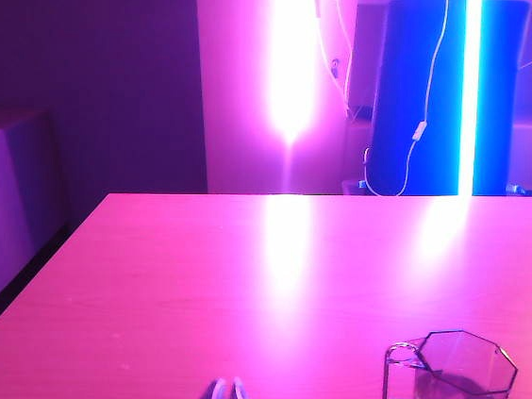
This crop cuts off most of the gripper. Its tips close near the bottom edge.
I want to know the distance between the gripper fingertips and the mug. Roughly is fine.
Around 396 millimeters.
